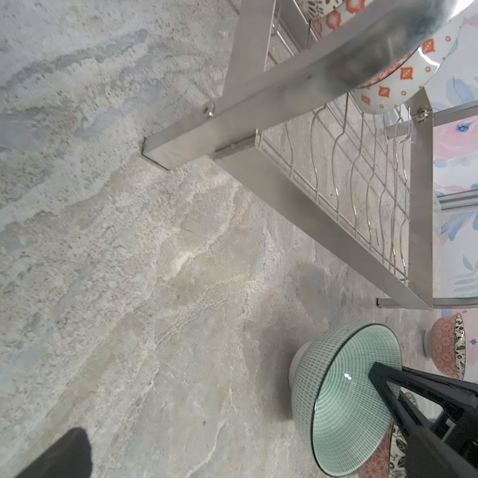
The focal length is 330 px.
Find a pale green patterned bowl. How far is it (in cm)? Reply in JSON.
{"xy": [342, 416], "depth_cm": 29.6}
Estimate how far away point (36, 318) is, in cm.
14.6
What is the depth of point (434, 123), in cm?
49.8
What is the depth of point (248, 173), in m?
0.185
